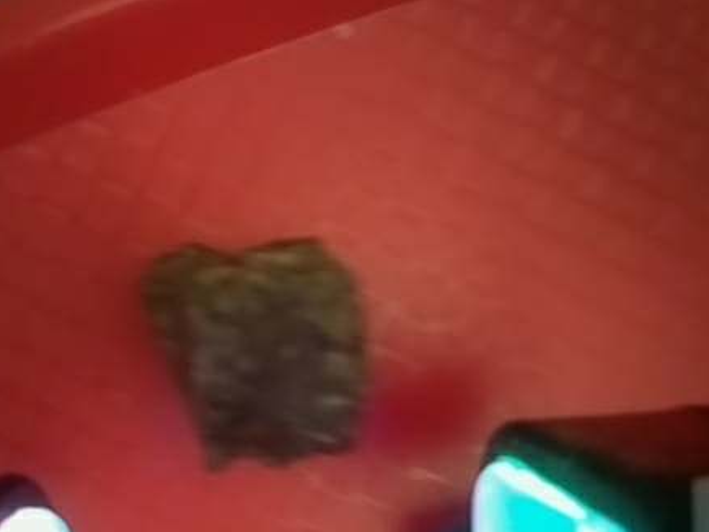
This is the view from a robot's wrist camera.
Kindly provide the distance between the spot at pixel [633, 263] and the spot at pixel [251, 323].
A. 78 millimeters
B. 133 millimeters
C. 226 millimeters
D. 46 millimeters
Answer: A.
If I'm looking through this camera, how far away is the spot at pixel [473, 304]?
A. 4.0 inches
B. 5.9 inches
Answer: A.
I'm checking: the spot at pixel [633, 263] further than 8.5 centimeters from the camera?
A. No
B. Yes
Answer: B.
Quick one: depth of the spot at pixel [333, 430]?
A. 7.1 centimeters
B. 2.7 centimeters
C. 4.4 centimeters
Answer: A.
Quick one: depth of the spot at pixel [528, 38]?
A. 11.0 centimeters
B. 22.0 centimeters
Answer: A.
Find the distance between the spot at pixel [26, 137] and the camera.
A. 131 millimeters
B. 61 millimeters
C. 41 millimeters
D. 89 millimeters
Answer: D.
